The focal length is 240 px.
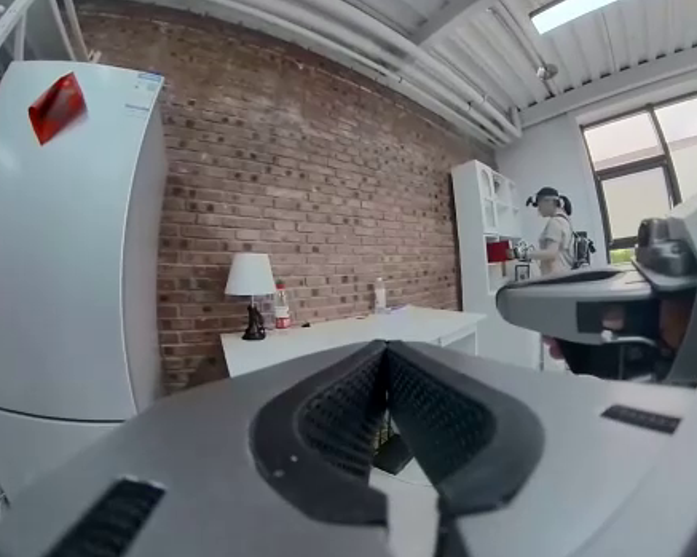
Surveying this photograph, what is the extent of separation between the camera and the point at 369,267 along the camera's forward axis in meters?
1.481

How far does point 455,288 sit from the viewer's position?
6.452 feet

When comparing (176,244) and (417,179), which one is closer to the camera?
(176,244)

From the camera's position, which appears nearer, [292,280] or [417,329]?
[417,329]

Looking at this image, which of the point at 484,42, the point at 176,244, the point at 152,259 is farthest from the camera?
the point at 484,42

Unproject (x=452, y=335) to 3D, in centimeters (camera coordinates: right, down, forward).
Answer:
(47.1, 28.0, 106.6)

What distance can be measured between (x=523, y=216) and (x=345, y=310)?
8.120 feet

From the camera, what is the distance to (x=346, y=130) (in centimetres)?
135.4

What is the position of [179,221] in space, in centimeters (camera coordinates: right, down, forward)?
(-74.9, -21.9, 93.6)

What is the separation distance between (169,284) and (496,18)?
2.765 m

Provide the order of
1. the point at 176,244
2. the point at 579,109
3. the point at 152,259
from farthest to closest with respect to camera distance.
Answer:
the point at 579,109
the point at 176,244
the point at 152,259

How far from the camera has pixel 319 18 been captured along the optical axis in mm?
898

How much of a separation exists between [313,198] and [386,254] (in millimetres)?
601

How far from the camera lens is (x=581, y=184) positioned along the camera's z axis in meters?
1.781

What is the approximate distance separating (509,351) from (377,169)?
169.7 centimetres

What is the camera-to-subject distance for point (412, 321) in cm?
124.3

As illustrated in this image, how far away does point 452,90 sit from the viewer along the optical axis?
1.583 metres

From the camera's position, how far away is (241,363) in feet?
2.416

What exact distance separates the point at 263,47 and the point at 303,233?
1.196 m

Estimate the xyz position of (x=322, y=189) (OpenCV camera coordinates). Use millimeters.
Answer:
(-152, -501, 1295)

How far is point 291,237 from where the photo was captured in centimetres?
121.6

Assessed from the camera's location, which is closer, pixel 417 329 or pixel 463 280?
pixel 417 329

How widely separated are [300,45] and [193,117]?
90.9 centimetres
